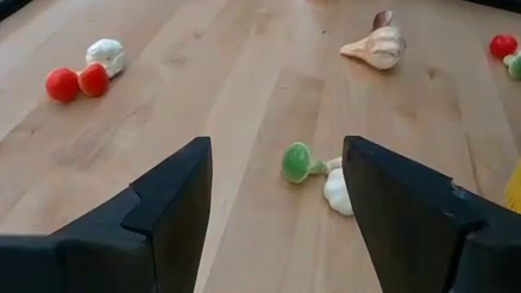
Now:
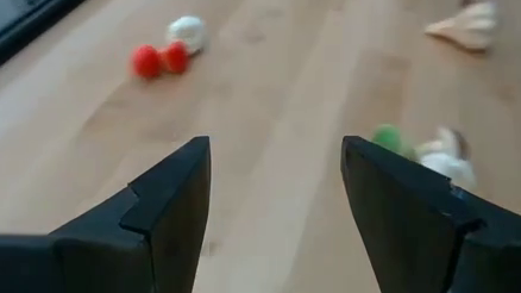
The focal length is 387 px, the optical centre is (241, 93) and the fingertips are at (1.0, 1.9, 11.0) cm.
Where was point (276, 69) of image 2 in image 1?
[197, 91]
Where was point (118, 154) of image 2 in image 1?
[26, 181]
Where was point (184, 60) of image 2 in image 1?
[103, 83]
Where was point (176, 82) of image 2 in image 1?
[93, 106]
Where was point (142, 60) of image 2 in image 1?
[58, 83]
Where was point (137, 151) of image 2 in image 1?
[49, 177]
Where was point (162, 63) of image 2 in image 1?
[79, 86]
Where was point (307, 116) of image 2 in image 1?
[226, 136]
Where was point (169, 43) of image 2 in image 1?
[87, 65]
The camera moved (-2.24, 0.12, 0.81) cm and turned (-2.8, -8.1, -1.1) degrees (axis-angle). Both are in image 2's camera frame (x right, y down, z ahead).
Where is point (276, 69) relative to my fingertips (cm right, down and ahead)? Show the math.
Match in image 1: (197, 91)
Lens distortion: small
Without the rotation = (197, 91) rotated by (2.8, 8.1, 1.1) degrees = (252, 72)
Shift in x = 252 - 276 = -24 px
Pixels from centre = 252 - 241 = 11 px
Depth = (focal length * move right - pixels from centre * move ahead) / shift = (387 * (-2.24) - 11 * 0.81) / (-24) = (-866.88 - 8.91) / (-24) = -875.79 / (-24) = 36.5 cm
Right of the camera = (x - centre x) * depth / focal length = (276 - 241) * 36.5 / 387 = 3.3 cm
Down from the camera = (y - centre y) * depth / focal length = (69 - 93) * 36.5 / 387 = -2.3 cm
Offset = (right, down, depth) - fingertips = (3.3, -2.3, 36.5) - (1.0, 1.9, 11.0) = (2.3, -4.2, 25.5) cm
Between the fingers? no
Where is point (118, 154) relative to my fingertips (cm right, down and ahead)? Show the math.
Match in image 1: (26, 181)
Lens distortion: small
Without the rotation = (26, 181) rotated by (2.8, 8.1, 1.1) degrees = (93, 153)
Shift in x = 93 - 118 = -25 px
Pixels from centre = 93 - 241 = -148 px
Depth = (focal length * move right - pixels from centre * move ahead) / shift = (387 * (-2.24) - (-148) * 0.81) / (-25) = (-866.88 - (-119.88)) / (-25) = -747 / (-25) = 29.9 cm
Right of the camera = (x - centre x) * depth / focal length = (118 - 241) * 29.9 / 387 = -9.5 cm
Down from the camera = (y - centre y) * depth / focal length = (154 - 93) * 29.9 / 387 = 4.7 cm
Offset = (right, down, depth) - fingertips = (-9.5, 4.7, 29.9) - (1.0, 1.9, 11.0) = (-10.5, 2.8, 18.9) cm
Between the fingers? no
